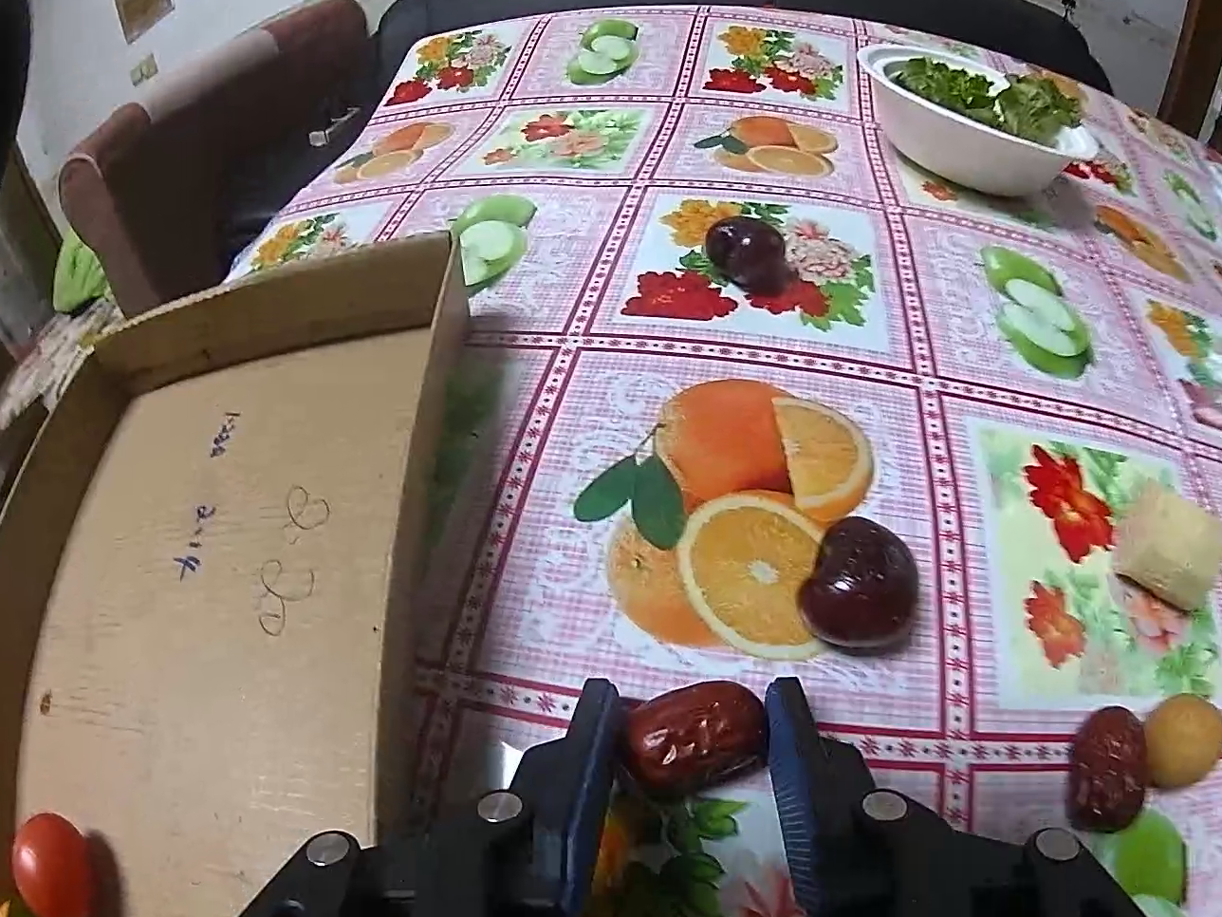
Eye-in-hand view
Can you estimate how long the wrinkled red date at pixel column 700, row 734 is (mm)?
30 millimetres
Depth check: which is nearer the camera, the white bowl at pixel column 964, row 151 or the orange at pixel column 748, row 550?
the orange
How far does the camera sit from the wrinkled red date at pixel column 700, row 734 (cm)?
11.0 centimetres
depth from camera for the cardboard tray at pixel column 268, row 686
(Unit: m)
0.121 metres
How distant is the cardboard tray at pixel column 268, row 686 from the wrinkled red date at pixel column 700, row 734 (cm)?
11.3 centimetres
